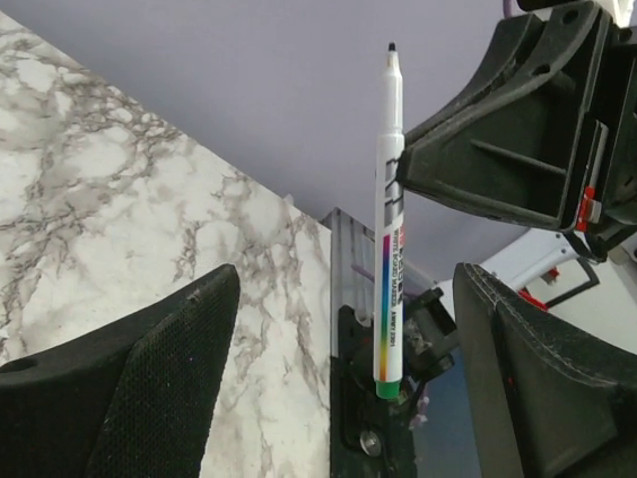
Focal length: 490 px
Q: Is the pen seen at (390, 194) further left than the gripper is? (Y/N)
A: N
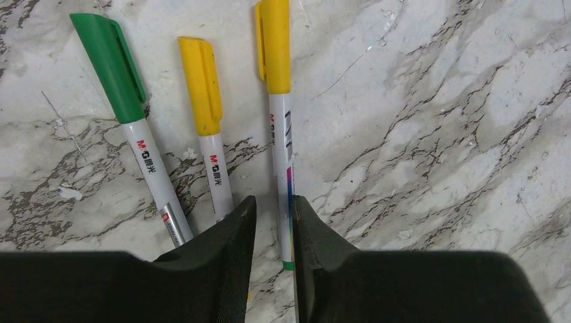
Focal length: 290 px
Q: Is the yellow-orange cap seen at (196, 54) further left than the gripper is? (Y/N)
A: Y
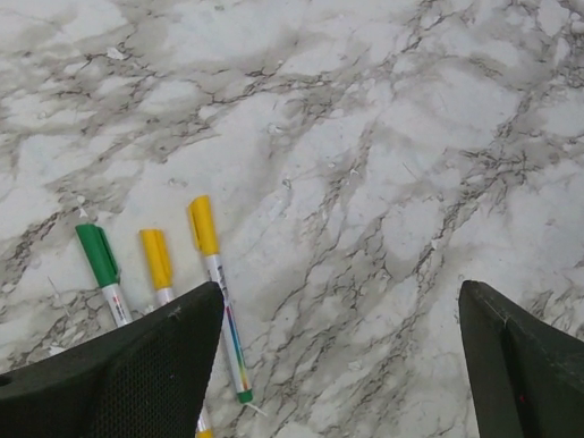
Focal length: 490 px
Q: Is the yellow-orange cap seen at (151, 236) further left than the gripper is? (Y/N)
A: Y
